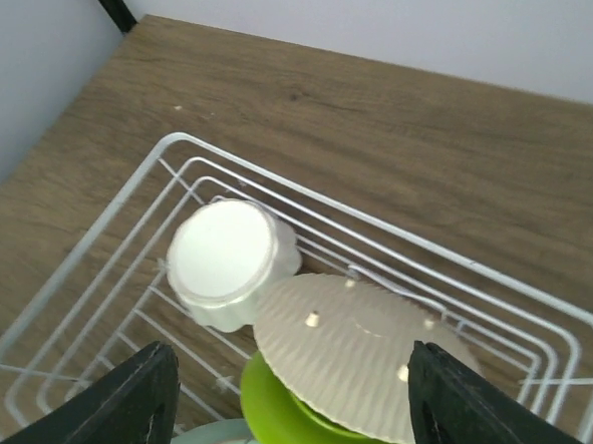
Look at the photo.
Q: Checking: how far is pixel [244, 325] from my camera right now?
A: Estimated at 41.2 centimeters.
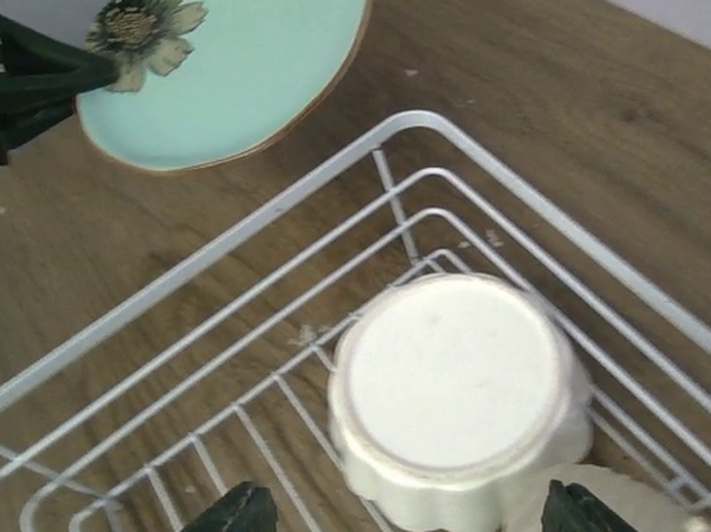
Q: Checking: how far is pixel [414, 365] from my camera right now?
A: Estimated at 29.4 centimeters.
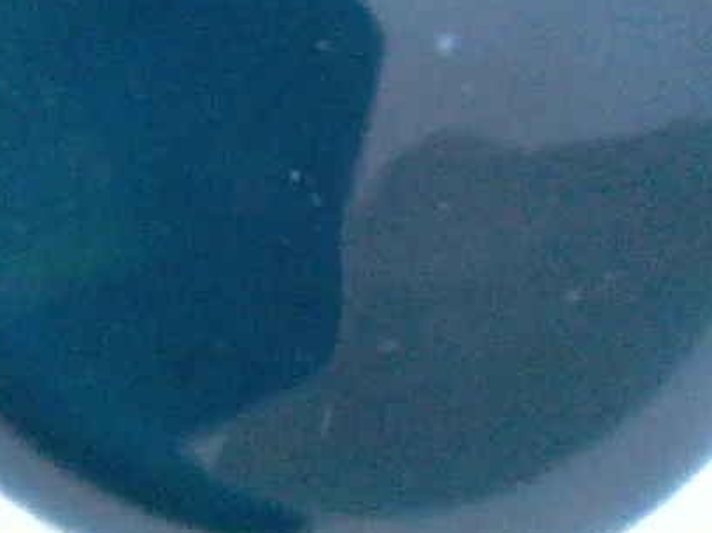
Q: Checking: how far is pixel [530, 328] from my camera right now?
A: Estimated at 4.0 centimeters.
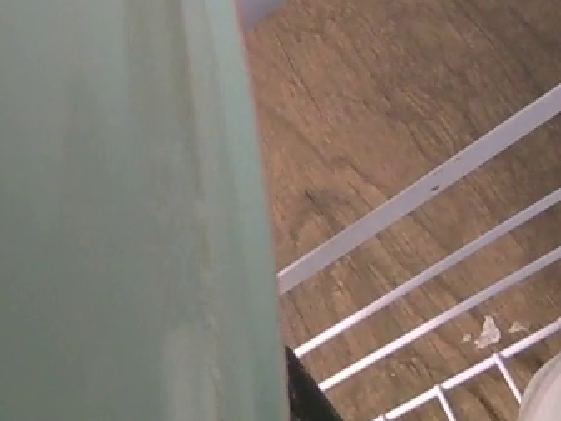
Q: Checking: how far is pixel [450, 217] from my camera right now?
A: Estimated at 36.3 centimeters.
